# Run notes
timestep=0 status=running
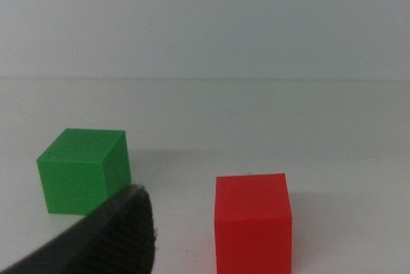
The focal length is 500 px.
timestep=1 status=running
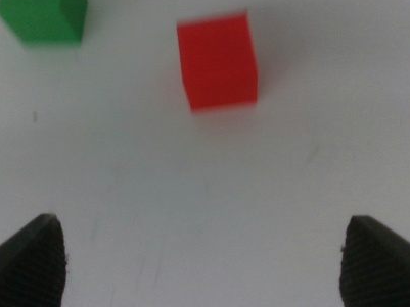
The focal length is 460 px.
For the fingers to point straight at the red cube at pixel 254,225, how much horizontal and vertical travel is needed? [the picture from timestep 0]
Left: 2.2 cm; down: 11.7 cm.
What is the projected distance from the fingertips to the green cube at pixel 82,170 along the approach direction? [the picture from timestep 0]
23.3 cm.
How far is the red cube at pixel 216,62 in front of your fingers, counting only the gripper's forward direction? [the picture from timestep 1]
19.4 cm.
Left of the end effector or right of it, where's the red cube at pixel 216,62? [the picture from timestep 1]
Right.
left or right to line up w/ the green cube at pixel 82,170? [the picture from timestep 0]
Left.
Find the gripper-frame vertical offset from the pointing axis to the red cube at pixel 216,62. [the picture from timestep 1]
Up: 0.7 cm.
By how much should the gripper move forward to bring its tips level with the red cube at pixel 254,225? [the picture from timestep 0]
16.4 cm.
